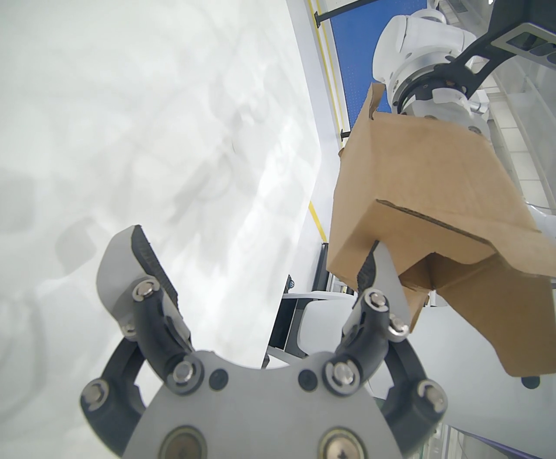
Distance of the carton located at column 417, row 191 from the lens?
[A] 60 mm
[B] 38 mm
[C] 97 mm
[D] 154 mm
C
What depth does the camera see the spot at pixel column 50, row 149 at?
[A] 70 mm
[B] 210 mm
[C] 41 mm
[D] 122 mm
D
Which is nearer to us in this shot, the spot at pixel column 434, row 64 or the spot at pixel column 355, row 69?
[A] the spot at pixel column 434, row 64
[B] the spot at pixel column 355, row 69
A
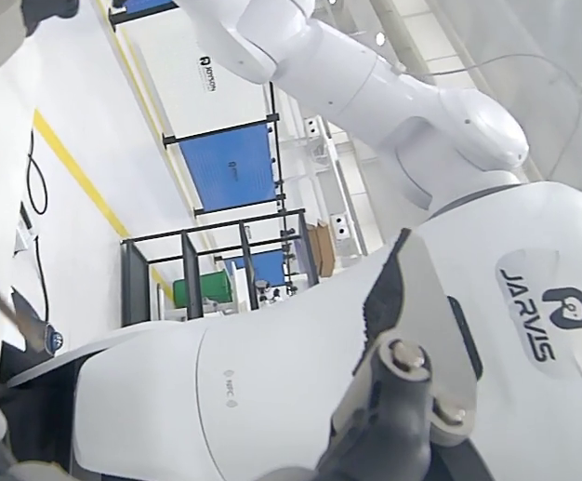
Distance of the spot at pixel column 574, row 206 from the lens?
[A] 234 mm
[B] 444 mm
B
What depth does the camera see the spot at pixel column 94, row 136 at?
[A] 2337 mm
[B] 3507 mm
A
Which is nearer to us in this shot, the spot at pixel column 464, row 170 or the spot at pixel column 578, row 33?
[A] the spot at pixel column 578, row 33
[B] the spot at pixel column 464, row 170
B
